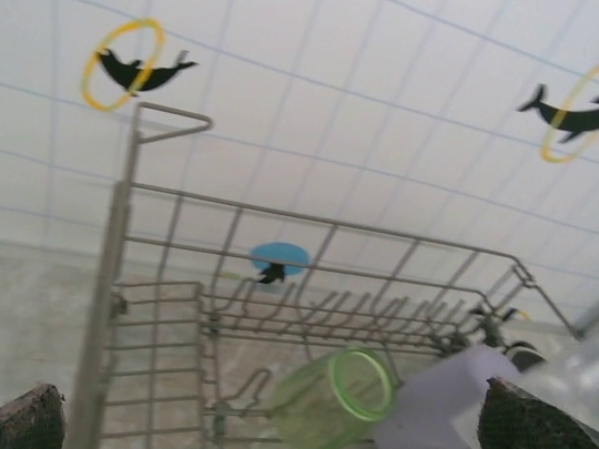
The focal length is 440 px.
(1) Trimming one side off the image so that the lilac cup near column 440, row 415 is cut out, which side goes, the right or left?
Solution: right
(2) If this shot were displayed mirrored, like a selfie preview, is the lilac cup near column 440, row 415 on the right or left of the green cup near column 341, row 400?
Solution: left
